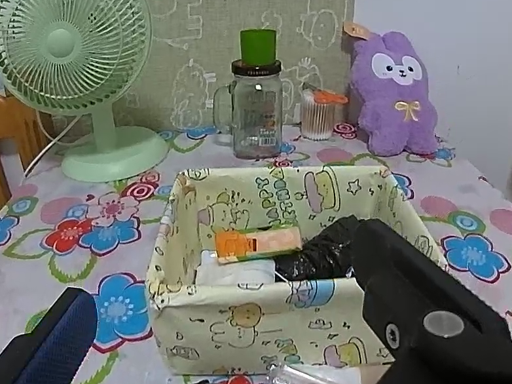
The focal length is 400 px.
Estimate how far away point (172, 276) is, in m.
0.27
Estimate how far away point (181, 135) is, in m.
0.68
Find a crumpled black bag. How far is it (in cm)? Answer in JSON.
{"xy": [319, 253], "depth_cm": 34.5}
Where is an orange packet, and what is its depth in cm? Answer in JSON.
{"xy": [257, 243], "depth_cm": 32.8}
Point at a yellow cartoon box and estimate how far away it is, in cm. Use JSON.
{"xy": [257, 318], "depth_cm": 23.9}
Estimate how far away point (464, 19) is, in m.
0.67
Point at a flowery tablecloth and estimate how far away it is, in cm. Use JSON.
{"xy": [74, 236], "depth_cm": 42.8}
